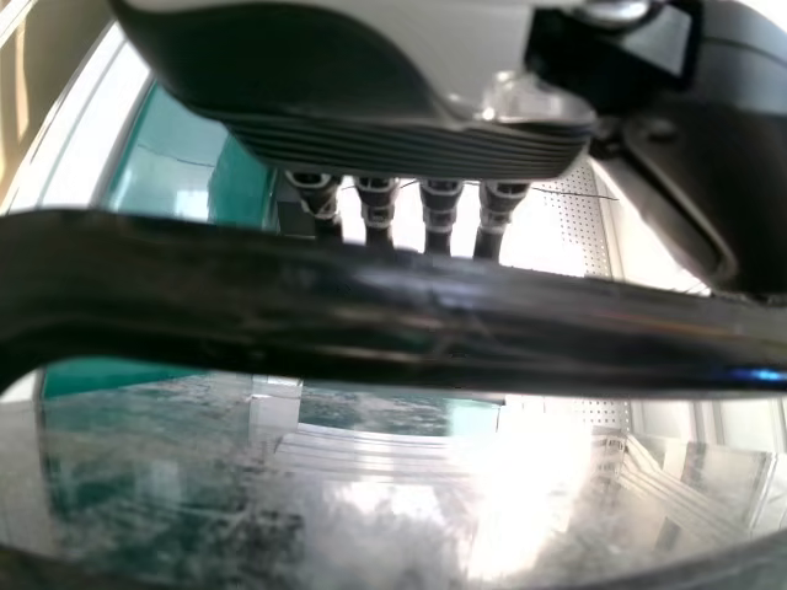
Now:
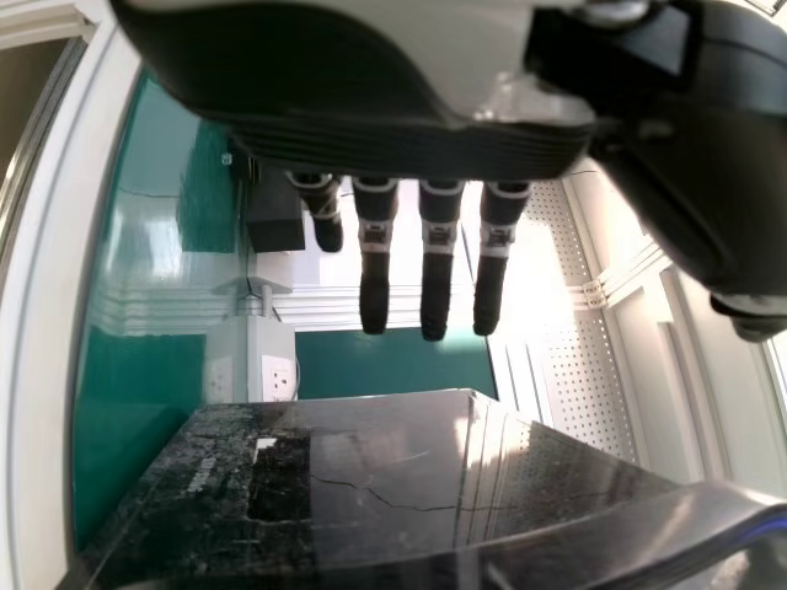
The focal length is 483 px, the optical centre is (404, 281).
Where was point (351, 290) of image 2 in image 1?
hidden
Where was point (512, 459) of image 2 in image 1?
hidden
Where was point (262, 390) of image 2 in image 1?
hidden
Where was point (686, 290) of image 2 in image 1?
hidden
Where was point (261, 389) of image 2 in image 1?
hidden
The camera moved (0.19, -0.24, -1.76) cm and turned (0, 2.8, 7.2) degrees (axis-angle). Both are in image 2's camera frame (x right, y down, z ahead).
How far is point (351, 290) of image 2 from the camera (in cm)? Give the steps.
Match in image 1: hidden, so can't triangulate
Estimated depth ≈ 102.6 cm
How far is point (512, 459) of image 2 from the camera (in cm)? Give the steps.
Match in image 1: hidden, so can't triangulate
Estimated depth ≈ 20.7 cm
